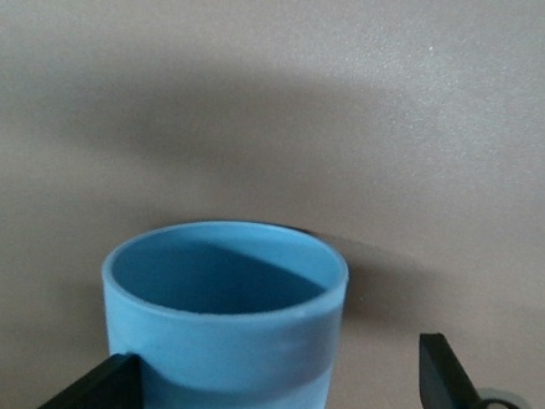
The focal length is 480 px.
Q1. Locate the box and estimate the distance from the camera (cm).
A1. Can't see any box.

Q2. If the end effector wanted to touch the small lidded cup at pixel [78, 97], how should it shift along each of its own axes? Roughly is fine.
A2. Not in the image.

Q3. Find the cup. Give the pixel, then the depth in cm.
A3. [221, 342], 13 cm

